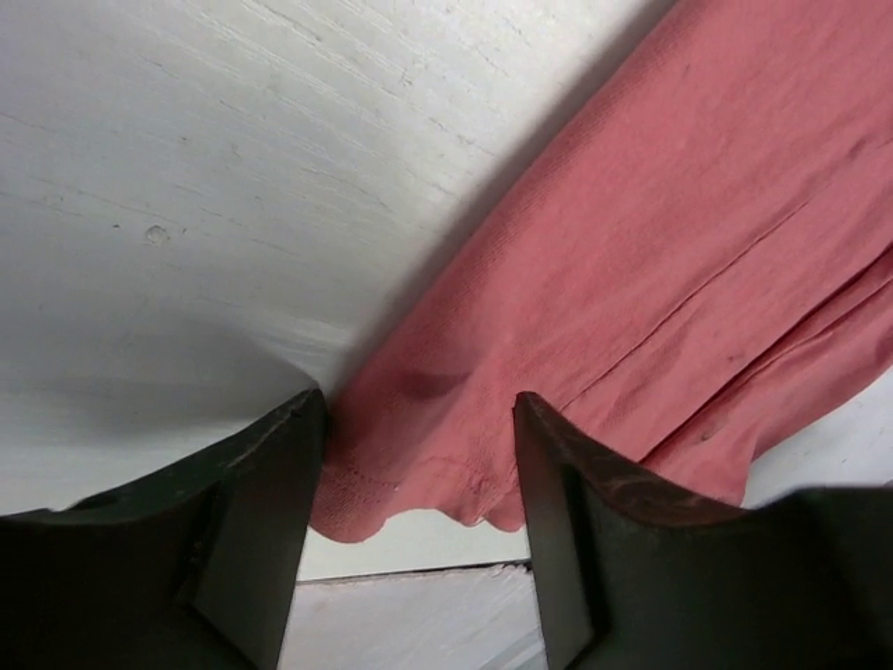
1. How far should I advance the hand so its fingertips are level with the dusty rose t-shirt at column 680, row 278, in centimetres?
Roughly 3.8cm.
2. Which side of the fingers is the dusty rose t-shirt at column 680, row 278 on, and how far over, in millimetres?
Close to 79mm right.
